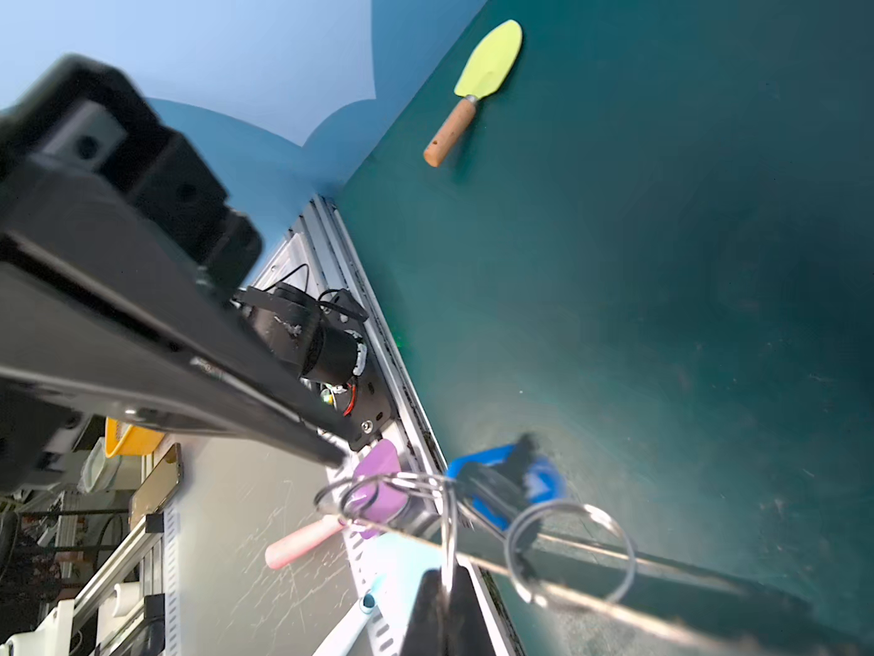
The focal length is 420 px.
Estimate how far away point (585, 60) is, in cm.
42.6
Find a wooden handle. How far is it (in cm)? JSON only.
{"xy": [459, 119], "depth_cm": 48.5}
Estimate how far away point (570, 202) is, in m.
0.389
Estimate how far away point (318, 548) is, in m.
0.461
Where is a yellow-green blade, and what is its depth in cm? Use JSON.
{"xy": [489, 64], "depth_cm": 50.4}
